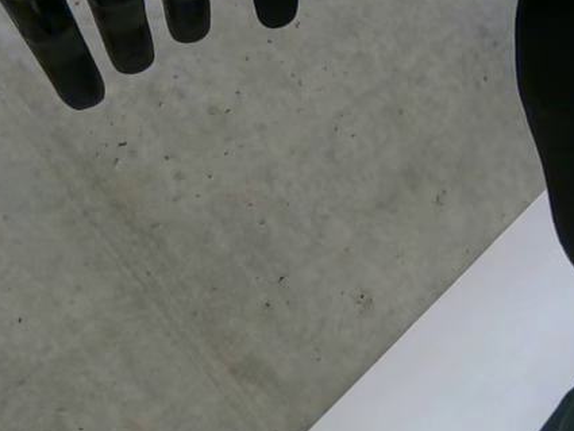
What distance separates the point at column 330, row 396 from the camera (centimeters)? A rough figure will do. I'd estimate 68cm.
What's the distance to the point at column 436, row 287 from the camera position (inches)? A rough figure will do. The point at column 436, row 287 sits about 30in away.
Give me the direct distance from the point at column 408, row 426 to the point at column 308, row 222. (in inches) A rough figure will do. It comes to 12in.
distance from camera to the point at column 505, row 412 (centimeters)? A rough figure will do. 40cm.
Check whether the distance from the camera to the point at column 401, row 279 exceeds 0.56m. yes
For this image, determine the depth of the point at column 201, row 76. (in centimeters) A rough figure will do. Estimated at 73cm.
